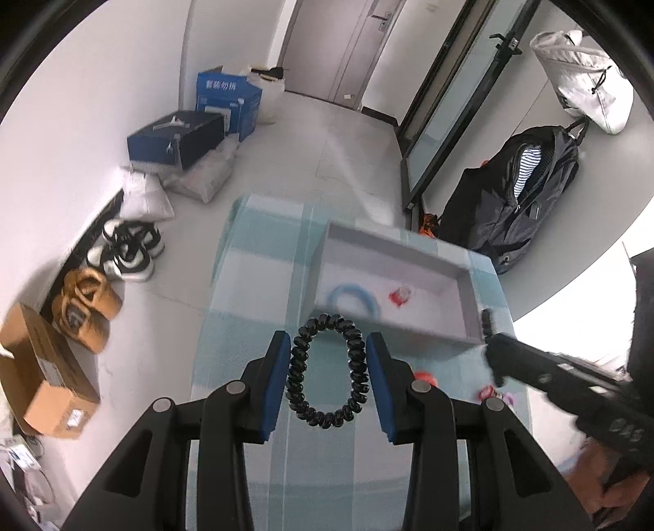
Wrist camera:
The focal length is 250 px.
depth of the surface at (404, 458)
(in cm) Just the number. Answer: 19.0
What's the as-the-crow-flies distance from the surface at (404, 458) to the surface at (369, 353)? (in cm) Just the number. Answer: 17.2
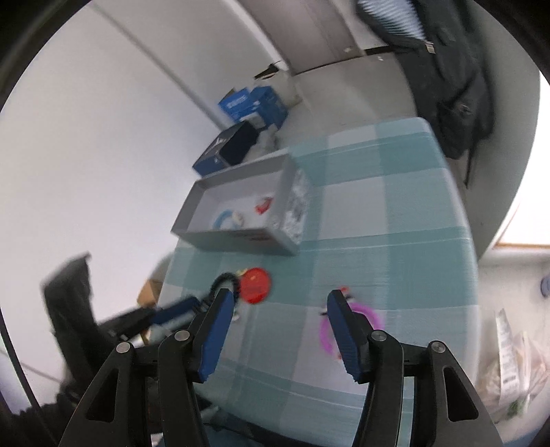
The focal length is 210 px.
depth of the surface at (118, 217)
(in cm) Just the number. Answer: 77.0
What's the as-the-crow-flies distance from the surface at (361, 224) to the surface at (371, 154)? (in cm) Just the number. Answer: 10.4
